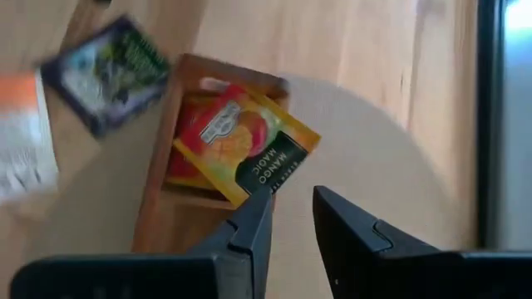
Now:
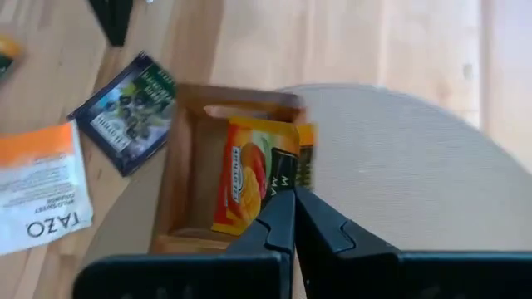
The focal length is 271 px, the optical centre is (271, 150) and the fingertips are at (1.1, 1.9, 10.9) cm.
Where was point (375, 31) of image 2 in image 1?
[338, 37]
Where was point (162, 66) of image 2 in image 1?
[144, 33]
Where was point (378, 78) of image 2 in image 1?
[338, 77]
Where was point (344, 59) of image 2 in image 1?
[312, 56]
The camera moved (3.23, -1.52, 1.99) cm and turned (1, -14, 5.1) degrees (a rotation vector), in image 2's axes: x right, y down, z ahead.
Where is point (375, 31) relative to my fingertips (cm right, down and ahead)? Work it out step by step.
Match in image 1: (338, 37)
Lens distortion: small
Without the rotation = (338, 37) rotated by (-1, 14, -5.1) degrees = (402, 23)
Parallax in x = 402 - 375 = 27 px
Pixels from centre = 402 - 271 = 131 px
Depth = (focal length × move right - pixels from centre × move ahead) / parallax = (271 × 3.23 - 131 × 1.99) / 27 = (875.33 - 260.69) / 27 = 614.64 / 27 = 22.8 cm
Right of the camera = (x - centre x) × depth / focal length = (375 - 271) × 22.8 / 271 = 8.7 cm
Down from the camera = (y - centre y) × depth / focal length = (31 - 150) × 22.8 / 271 = -10.0 cm
From the fingertips = (right, down, depth) - fingertips = (8.7, -10.0, 22.8) - (1.1, 1.9, 10.9) = (7.6, -11.9, 11.9) cm
Between the fingers? no
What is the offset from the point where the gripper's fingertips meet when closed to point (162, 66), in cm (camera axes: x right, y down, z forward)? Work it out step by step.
Match in image 1: (144, 33)
Lens distortion: small
Without the rotation = (144, 33) rotated by (-1, 14, -5.1) degrees = (210, 56)
Parallax in x = 210 - 162 = 48 px
Pixels from centre = 210 - 271 = -61 px
Depth = (focal length × move right - pixels from centre × move ahead) / parallax = (271 × 3.23 - (-61) × 1.99) / 48 = (875.33 - (-121.39)) / 48 = 996.72 / 48 = 20.8 cm
Right of the camera = (x - centre x) × depth / focal length = (162 - 271) × 20.8 / 271 = -8.4 cm
Down from the camera = (y - centre y) × depth / focal length = (66 - 150) × 20.8 / 271 = -6.4 cm
From the fingertips = (right, down, depth) - fingertips = (-8.4, -6.4, 20.8) - (1.1, 1.9, 10.9) = (-9.5, -8.3, 9.9) cm
Between the fingers? no
